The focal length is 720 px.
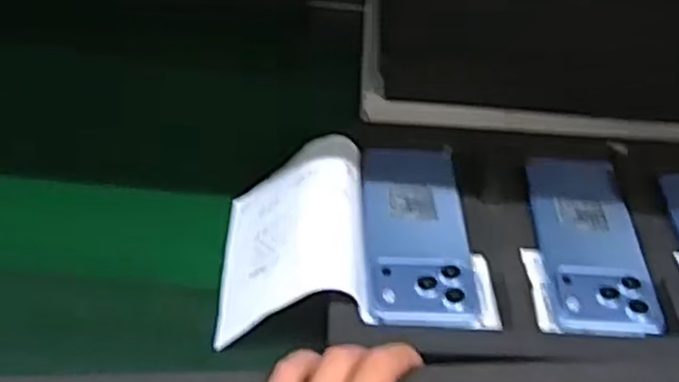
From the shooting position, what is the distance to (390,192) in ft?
1.776

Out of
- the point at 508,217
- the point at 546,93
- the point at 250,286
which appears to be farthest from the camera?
the point at 546,93

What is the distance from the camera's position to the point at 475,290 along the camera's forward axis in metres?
0.490

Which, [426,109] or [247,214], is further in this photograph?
[426,109]

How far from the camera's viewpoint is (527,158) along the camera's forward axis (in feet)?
1.897

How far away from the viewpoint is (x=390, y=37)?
0.637 metres

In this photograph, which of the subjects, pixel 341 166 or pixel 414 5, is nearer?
pixel 341 166

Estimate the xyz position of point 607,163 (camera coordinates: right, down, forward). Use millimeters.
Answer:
(216, -22, 580)

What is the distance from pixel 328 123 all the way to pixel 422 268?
1.171 ft

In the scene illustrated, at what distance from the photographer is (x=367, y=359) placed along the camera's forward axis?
39.4cm

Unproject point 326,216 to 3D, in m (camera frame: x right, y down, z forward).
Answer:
(-0.009, 0.017, 0.492)

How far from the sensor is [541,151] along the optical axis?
584 mm

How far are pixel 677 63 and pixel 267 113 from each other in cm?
42.3

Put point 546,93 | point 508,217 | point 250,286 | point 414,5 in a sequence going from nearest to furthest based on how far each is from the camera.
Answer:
1. point 250,286
2. point 508,217
3. point 414,5
4. point 546,93

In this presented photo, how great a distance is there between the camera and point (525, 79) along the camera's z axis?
68.6cm

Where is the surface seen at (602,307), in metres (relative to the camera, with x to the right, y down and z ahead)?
(0.179, 0.080, 0.490)

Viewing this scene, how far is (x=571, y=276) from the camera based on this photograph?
1.648 feet

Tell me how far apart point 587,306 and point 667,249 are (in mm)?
94

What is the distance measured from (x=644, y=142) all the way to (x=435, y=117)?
17.4 centimetres

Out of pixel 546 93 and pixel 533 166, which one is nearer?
pixel 533 166

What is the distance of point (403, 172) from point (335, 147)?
2.31 inches

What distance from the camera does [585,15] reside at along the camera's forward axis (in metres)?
0.676

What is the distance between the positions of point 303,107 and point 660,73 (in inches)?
14.58
